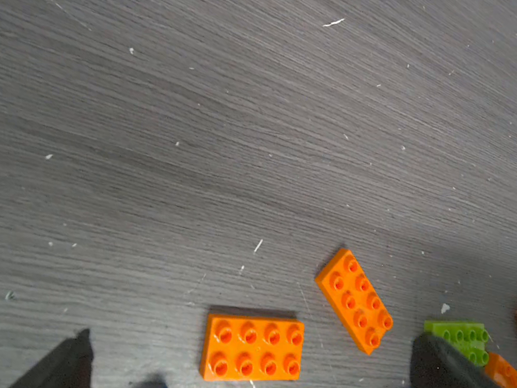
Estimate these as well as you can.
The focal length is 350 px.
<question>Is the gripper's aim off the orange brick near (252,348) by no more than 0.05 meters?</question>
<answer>no</answer>
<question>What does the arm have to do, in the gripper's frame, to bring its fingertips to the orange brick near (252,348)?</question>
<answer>right 0.005 meters, then down 0.096 meters, then forward 0.075 meters</answer>
